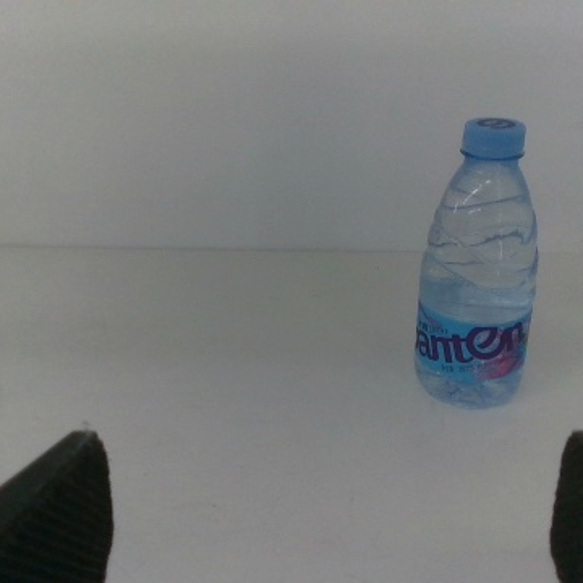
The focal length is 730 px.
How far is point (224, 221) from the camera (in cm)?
64.7
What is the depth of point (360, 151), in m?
0.609
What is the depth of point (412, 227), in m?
0.639
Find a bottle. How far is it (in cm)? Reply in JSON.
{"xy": [480, 261], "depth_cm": 40.4}
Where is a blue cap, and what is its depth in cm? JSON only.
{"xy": [494, 135], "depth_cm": 37.9}
